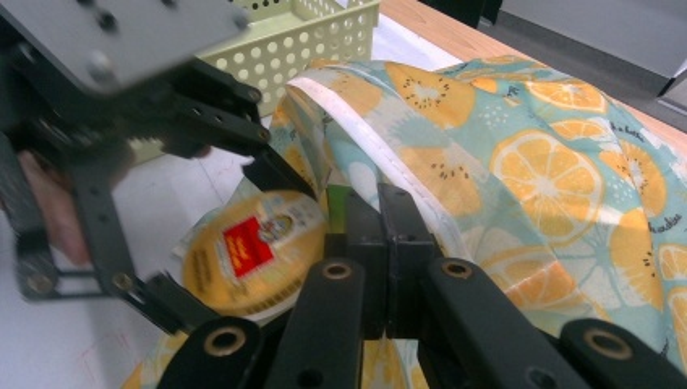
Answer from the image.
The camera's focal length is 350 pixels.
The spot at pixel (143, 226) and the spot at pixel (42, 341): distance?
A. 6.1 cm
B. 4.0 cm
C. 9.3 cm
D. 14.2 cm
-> C
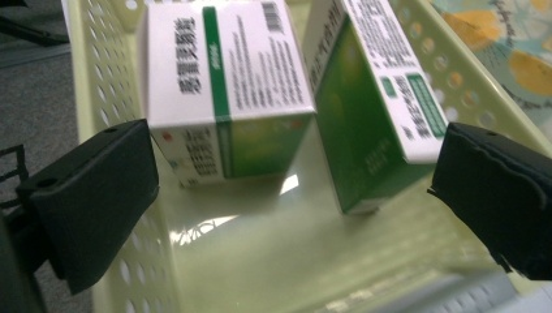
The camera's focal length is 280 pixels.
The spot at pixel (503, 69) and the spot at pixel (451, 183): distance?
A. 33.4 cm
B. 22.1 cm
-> B
